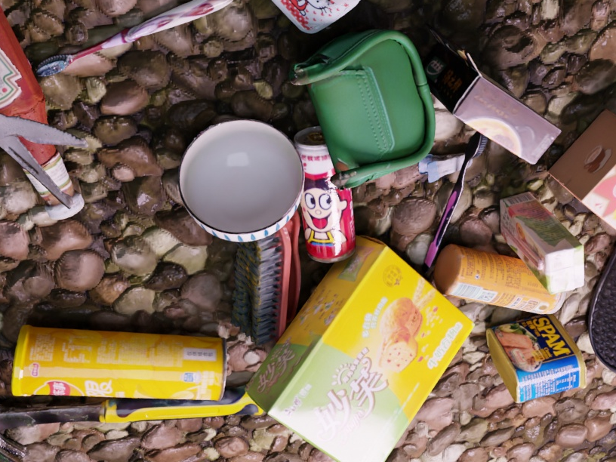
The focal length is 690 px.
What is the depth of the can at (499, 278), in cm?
79.4
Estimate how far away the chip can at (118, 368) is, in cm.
73.8
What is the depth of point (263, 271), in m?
0.702
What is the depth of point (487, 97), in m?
0.627
